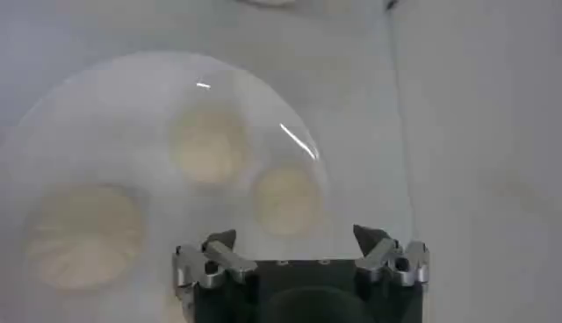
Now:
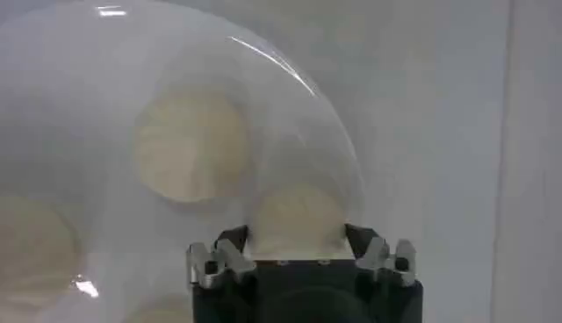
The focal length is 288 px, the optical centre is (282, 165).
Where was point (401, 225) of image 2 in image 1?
[350, 191]
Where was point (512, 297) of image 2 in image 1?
[427, 231]
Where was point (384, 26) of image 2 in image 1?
[318, 61]
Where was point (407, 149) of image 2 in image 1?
[346, 140]
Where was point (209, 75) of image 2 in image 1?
[214, 98]
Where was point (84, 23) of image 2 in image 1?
[133, 69]
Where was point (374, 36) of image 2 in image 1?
[313, 67]
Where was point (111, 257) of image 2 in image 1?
[162, 229]
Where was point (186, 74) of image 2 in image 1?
[199, 99]
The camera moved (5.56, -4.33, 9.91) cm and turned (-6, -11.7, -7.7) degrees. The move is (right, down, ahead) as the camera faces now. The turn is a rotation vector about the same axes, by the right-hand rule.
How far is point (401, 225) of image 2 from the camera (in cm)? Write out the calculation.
Match in image 1: (350, 191)
Lens distortion: small
With the camera's turn undone = (350, 191) rotated by (6, 11.7, 7.7) degrees = (413, 175)
Disparity in y = 175 − 225 = -50 px
Pixels from centre = 175 − 165 = 10 px
Depth = (focal length × move down − pixels from centre × move ahead) ÷ disparity = (288 × (-4.33) − 10 × 9.91) ÷ (-50) = (-1247.04 − 99.1) ÷ (-50) = -1346.14 ÷ (-50) = 26.9 cm
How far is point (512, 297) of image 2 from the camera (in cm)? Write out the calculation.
Match in image 1: (427, 231)
Lens distortion: small
With the camera's turn undone = (427, 231) rotated by (6, 11.7, 7.7) degrees = (496, 231)
Disparity in y = 231 − 297 = -66 px
Pixels from centre = 231 − 165 = 66 px
Depth = (focal length × move down − pixels from centre × move ahead) ÷ disparity = (288 × (-4.33) − 66 × 9.91) ÷ (-66) = (-1247.04 − 654.06) ÷ (-66) = -1901.1 ÷ (-66) = 28.8 cm
